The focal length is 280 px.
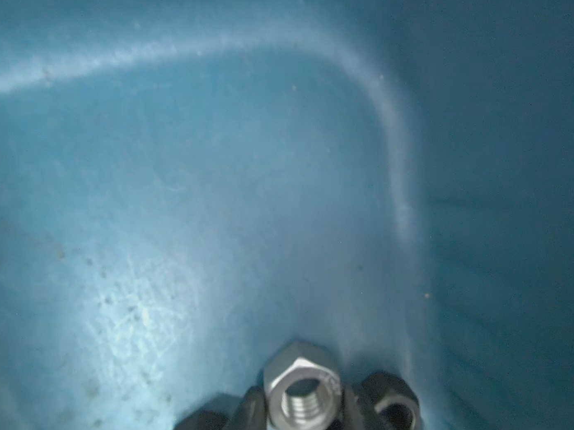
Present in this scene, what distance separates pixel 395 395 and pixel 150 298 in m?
0.087

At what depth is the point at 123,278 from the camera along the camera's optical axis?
87mm

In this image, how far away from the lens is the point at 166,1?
75 millimetres

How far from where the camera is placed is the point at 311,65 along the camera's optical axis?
0.271 ft

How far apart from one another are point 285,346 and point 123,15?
9.9 cm

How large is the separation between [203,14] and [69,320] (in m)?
0.090

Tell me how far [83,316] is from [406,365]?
0.359 ft

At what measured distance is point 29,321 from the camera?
0.281ft

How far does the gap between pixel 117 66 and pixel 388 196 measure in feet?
0.277

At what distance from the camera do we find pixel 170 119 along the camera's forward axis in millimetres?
82

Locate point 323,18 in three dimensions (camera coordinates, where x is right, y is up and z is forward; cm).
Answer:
(1.1, 5.0, 7.9)

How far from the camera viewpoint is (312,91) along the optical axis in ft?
0.277

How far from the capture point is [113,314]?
0.287 feet

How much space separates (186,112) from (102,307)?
60mm

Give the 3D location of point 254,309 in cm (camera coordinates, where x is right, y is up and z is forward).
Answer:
(-1.0, -3.0, 9.1)

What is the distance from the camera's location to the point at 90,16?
7.4 centimetres

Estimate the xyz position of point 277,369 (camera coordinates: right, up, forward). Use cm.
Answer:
(-0.3, -4.8, 9.0)

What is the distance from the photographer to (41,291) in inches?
3.35
